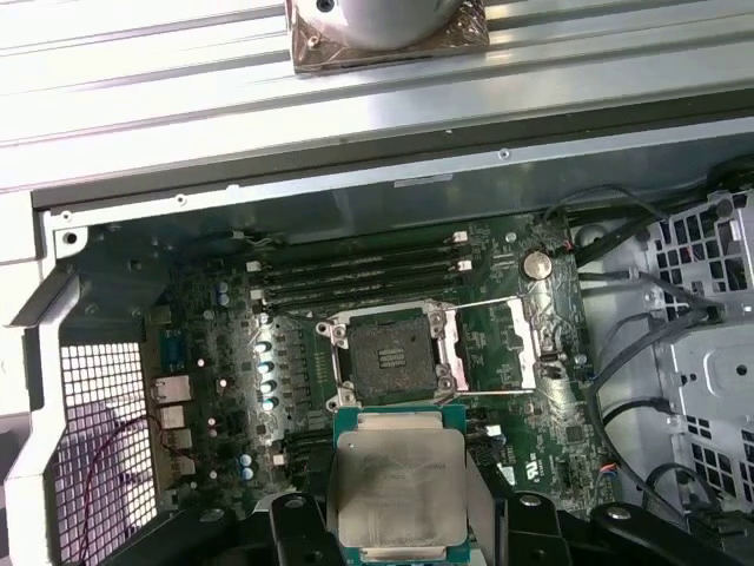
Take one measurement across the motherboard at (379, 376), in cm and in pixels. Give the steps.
Real span: about 30.4 cm
Edge pixels: (152, 390), (591, 363)
Span in pixels = sqrt((591 - 152)^2 + (390 - 363)^2) = 440 px
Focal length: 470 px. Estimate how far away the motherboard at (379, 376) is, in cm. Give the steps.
Distance = focal length * real span / span in pixels = 470 * 30.4 / 440 = 32.5 cm
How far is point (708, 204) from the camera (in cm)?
28.4
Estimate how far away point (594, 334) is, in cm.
35.0
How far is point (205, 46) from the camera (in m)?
0.386
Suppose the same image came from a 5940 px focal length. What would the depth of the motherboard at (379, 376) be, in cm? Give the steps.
Distance = focal length * real span / span in pixels = 5940 * 30.4 / 440 = 410.4 cm
